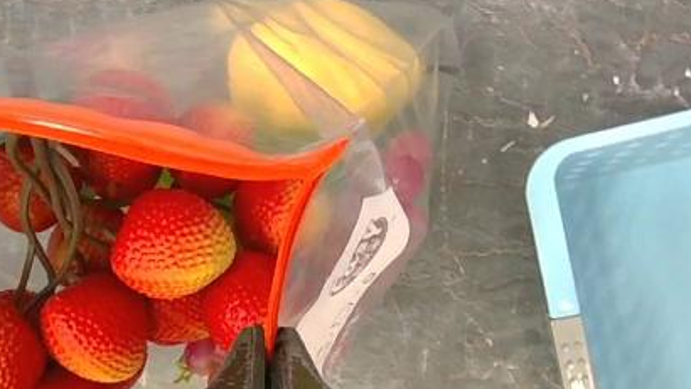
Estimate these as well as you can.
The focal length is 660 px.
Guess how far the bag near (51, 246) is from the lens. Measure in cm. 21.6 cm
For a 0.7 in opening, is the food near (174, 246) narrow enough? no
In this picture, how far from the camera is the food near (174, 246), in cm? 20.7 cm
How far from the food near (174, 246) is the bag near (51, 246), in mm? 43 mm
